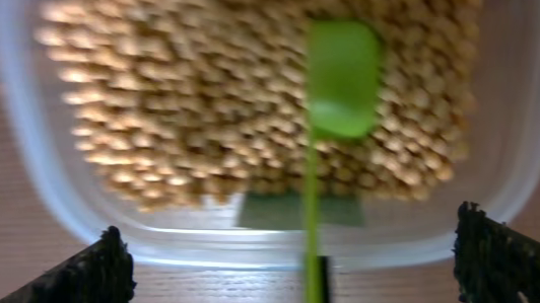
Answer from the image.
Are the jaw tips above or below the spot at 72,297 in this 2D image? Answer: Above
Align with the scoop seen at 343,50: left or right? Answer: Right
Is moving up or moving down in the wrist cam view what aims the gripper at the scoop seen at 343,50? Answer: Up
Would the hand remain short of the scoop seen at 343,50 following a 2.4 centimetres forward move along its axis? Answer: Yes
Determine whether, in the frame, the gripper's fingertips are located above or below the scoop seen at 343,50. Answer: Below
